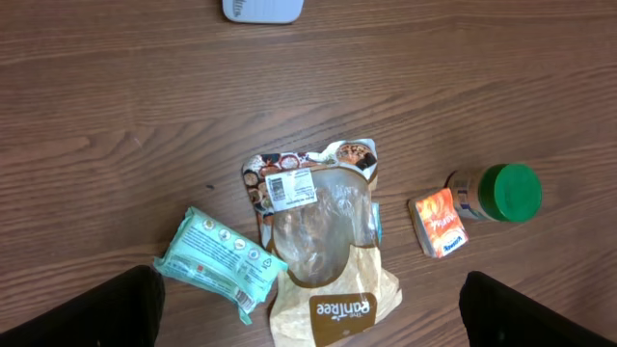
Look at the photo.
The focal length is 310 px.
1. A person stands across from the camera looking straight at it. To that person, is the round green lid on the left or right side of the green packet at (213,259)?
Left
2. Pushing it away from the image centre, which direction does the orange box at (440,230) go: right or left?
Right
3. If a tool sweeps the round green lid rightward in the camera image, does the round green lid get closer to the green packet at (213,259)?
No
